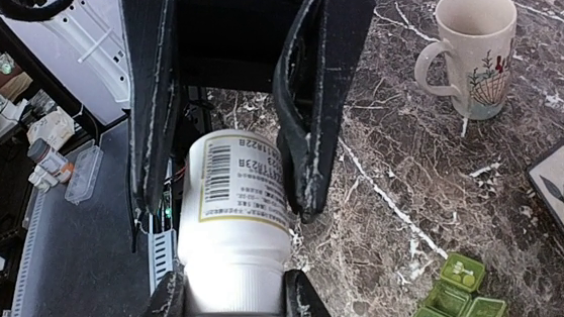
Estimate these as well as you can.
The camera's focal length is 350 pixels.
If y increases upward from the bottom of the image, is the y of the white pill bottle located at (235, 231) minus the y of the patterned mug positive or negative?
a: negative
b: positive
a
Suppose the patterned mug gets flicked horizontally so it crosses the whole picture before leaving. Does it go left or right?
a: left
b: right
a
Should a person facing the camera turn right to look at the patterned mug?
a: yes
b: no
b
